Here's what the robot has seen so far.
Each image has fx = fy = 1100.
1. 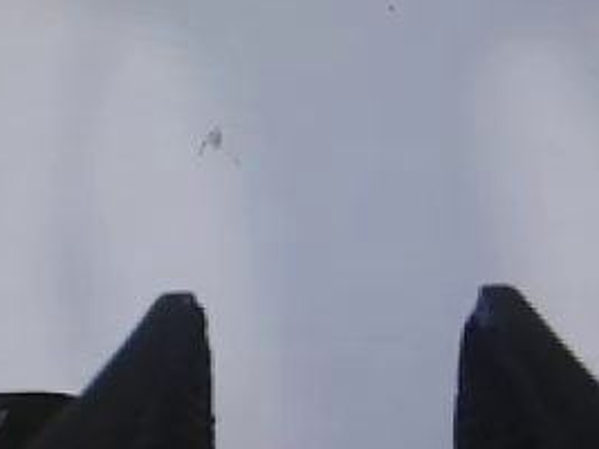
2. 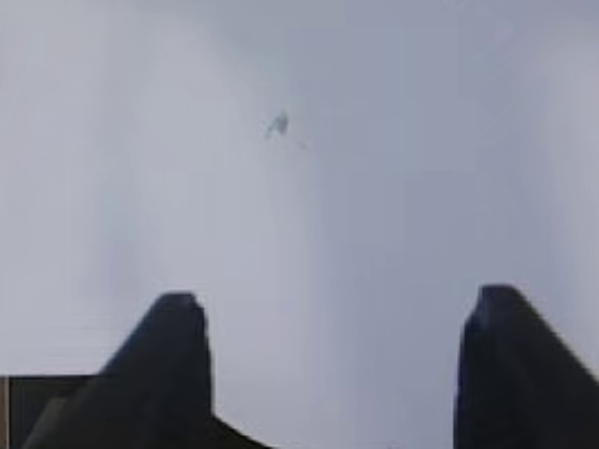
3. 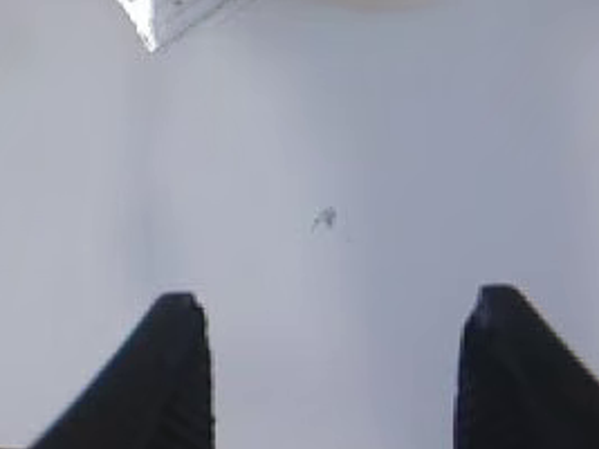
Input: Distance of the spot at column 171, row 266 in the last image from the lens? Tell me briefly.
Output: About 13.3 in.
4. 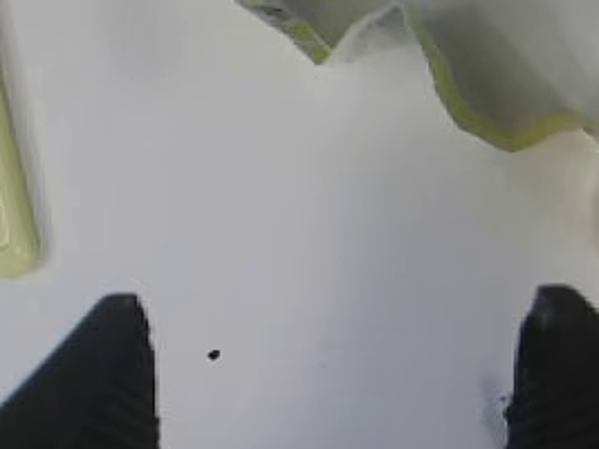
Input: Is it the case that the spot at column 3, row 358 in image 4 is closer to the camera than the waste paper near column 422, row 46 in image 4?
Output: No.
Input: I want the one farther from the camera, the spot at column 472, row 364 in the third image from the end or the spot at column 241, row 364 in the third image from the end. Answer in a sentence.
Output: The spot at column 241, row 364 in the third image from the end lies farther out.
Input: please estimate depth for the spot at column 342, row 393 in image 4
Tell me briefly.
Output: 12.0 in, roughly.
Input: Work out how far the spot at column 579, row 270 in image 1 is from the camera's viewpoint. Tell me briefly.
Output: Its depth is about 11.8 in.
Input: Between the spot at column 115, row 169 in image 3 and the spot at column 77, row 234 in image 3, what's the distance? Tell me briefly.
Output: That's roughly 0.9 in.
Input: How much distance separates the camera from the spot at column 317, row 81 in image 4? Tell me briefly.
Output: The depth is 11.5 in.
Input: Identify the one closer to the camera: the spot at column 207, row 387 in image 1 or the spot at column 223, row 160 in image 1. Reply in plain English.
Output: The spot at column 207, row 387 in image 1, by the look of it.
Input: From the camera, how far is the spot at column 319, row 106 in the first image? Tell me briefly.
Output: Depth: 12.2 in.
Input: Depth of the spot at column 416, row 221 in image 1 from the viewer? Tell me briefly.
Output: Around 12.1 in.
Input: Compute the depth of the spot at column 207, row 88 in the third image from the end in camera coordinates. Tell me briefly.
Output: It's about 12.7 in away.
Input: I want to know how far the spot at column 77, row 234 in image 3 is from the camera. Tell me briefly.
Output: Approximately 13.6 in.
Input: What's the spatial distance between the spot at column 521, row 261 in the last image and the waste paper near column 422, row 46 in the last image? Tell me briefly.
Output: Close to 2.4 in.
